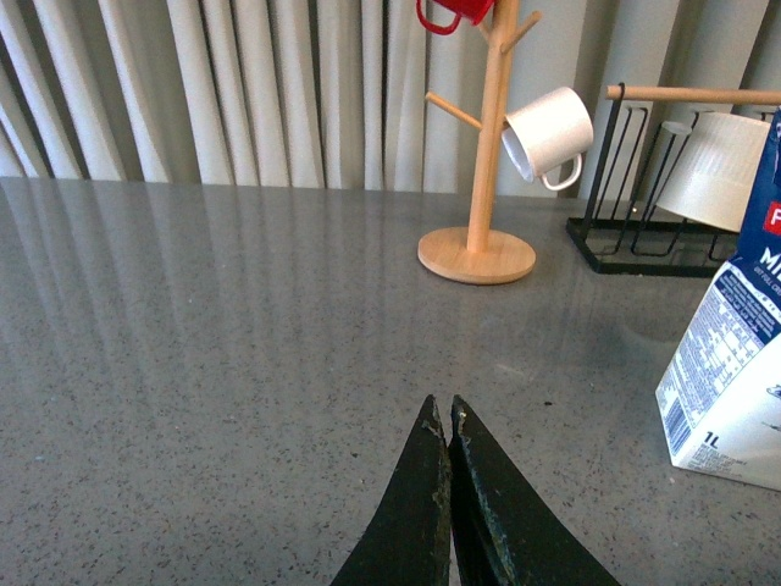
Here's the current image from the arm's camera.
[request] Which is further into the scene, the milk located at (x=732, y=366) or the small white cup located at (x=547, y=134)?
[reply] small white cup
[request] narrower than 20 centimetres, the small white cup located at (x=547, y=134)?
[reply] Yes
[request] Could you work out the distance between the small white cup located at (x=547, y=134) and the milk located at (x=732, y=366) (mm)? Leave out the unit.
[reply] 272
